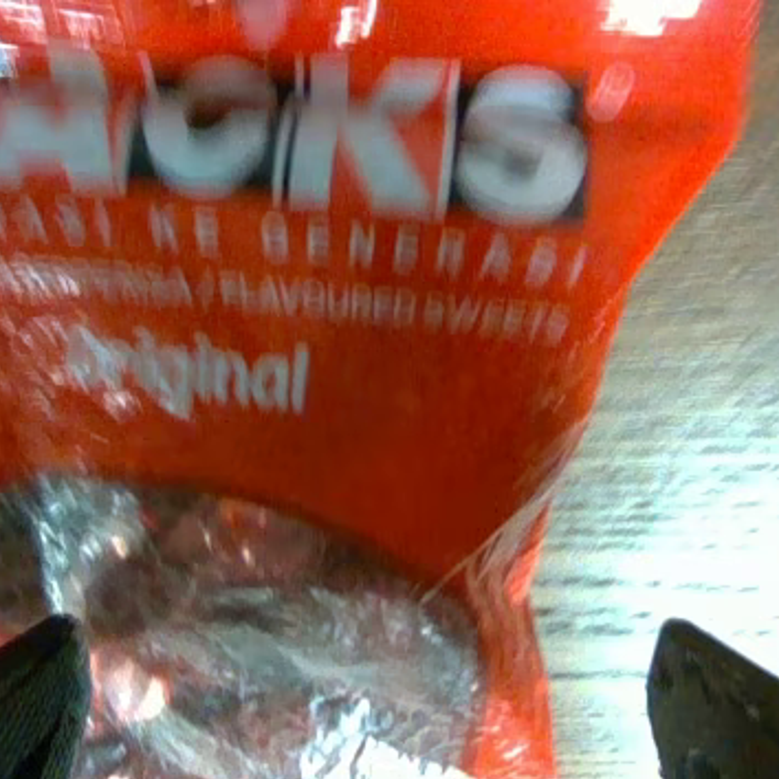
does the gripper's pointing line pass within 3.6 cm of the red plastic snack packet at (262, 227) No
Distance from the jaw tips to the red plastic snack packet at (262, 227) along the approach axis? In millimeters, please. 22 mm
